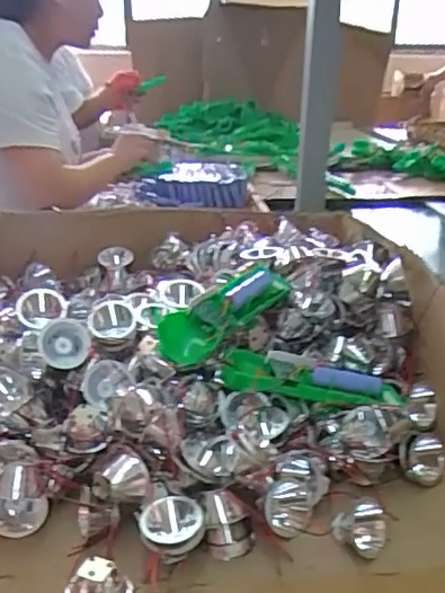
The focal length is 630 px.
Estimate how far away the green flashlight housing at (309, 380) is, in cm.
57.1
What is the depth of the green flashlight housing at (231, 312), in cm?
58.7
